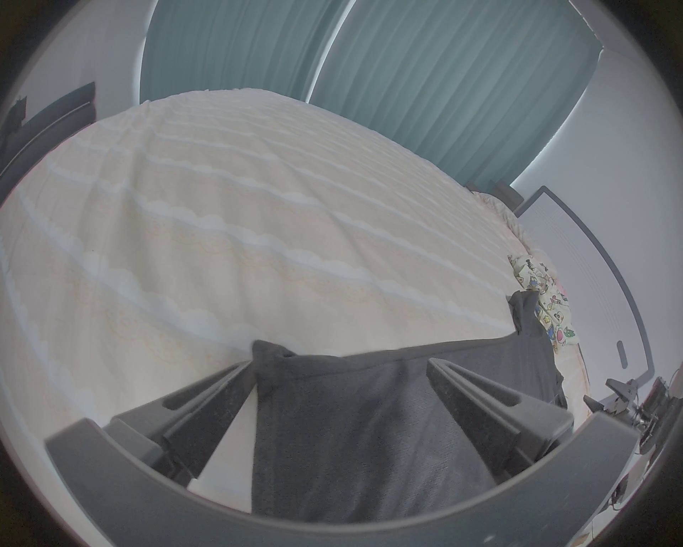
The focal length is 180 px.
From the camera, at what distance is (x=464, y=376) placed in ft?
0.217

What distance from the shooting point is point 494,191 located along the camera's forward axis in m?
1.270

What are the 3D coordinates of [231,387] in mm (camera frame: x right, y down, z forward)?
(-47, 49, 64)

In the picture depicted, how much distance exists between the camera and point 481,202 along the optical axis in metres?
0.963

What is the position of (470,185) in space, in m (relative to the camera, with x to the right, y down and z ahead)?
(1.125, -0.764, 1.296)

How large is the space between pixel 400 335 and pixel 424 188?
454mm

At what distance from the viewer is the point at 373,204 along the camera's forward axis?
0.253 metres

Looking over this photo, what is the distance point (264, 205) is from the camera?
16.4cm

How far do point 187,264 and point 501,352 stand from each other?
344 mm

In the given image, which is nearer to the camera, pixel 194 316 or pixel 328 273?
pixel 194 316

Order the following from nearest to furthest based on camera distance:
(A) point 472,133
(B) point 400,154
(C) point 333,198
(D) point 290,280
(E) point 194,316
(E) point 194,316 → (D) point 290,280 → (C) point 333,198 → (B) point 400,154 → (A) point 472,133

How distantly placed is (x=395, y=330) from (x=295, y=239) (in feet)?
0.371

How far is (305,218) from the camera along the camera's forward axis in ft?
0.579

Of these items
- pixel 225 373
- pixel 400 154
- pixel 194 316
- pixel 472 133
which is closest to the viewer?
pixel 225 373

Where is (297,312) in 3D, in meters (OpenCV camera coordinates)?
(-0.028, 0.026, 0.119)

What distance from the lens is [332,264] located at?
0.511 feet

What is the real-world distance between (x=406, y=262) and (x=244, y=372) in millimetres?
186

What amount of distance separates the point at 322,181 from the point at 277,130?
21.2cm

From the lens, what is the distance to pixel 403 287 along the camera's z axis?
0.579 ft

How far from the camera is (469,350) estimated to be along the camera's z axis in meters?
0.160

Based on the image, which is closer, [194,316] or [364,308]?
[194,316]

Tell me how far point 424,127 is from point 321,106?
732 mm

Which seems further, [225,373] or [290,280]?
[290,280]
